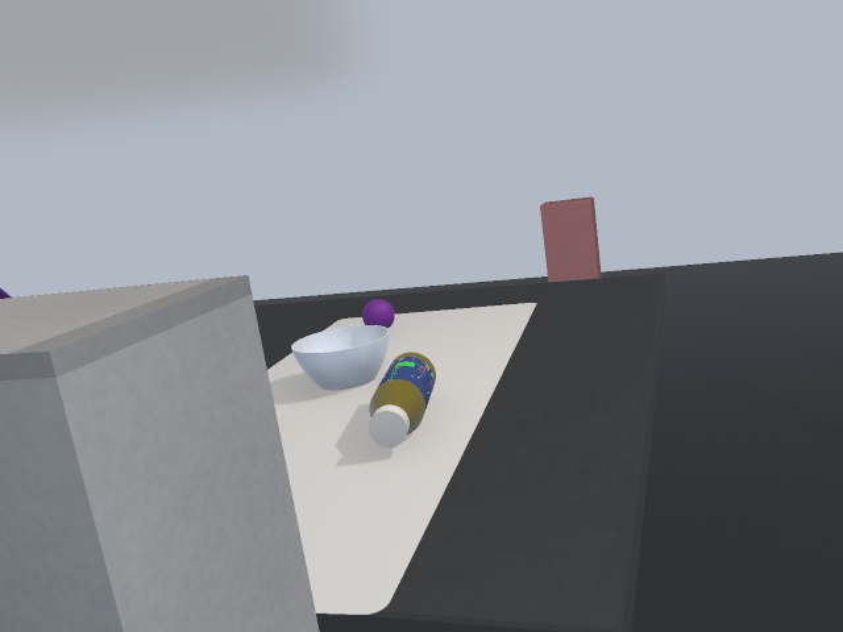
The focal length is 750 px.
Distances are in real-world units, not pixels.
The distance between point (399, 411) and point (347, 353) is 0.174 m.
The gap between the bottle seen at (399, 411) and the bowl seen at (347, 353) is 0.051 m.
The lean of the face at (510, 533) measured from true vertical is 90°.
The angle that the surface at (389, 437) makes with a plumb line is 0°.
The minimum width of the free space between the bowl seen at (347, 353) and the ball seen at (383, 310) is 0.134 m.
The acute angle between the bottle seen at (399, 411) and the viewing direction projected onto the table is 9°.
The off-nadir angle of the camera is 77°.
